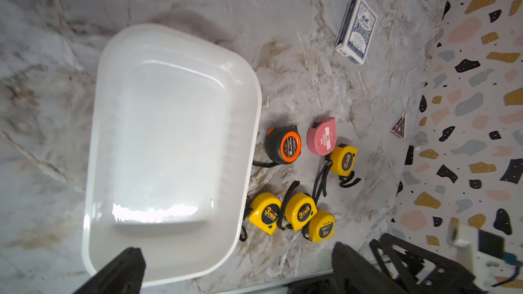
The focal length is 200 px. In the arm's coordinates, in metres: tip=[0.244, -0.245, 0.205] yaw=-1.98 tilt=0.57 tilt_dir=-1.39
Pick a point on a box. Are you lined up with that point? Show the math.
Box: at (355, 33)
Spot straight below the gripper: (170, 164)
Error right in the image ≈ 0.327 m
Error up in the image ≈ 0.190 m
Image right, in the arm's axes = (cos(yaw), sin(yaw)) = (cos(-1.98), sin(-1.98)) = (-0.398, -0.917)
Image up, in the arm's axes = (-sin(yaw), cos(yaw)) = (0.917, -0.398)
Move = error right · image right + error up · image up = 0.327 · (-0.398, -0.917) + 0.190 · (0.917, -0.398) = (0.044, -0.375) m
Target = tip + move = (0.244, -0.245) + (0.044, -0.375) = (0.288, -0.620) m
Distance to move = √(0.044² + (-0.375)²) = 0.378 m
Lined up (within 0.02 m)? 0.378 ≥ 0.02, so no
